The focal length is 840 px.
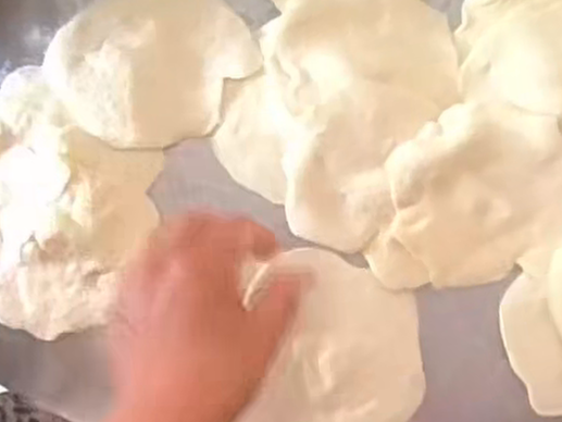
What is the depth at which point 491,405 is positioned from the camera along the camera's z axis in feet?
1.55

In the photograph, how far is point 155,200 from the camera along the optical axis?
0.49 metres

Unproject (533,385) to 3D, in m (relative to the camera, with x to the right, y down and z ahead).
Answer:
(0.141, 0.098, 0.468)

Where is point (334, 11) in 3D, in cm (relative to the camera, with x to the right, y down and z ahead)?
(3.1, -11.4, 47.9)

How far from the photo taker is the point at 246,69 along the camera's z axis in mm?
485

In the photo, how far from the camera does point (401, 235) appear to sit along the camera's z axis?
0.47 meters

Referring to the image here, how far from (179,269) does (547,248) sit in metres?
0.21

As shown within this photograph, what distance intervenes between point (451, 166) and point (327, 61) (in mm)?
91

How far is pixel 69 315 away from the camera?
490 millimetres

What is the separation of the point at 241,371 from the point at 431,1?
0.790 ft

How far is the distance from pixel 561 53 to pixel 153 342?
273 mm

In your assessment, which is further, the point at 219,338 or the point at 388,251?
the point at 388,251

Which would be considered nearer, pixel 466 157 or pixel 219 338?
pixel 219 338

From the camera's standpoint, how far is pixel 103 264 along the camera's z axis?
48.3 cm

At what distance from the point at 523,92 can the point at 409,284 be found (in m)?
0.12

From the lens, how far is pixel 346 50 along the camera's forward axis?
473mm

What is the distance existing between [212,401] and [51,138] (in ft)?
0.65

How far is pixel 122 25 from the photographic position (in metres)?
0.49

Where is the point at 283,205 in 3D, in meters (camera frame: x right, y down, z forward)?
(0.001, -0.003, 0.483)

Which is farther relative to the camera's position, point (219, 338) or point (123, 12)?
point (123, 12)

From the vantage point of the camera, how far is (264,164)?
0.48 metres
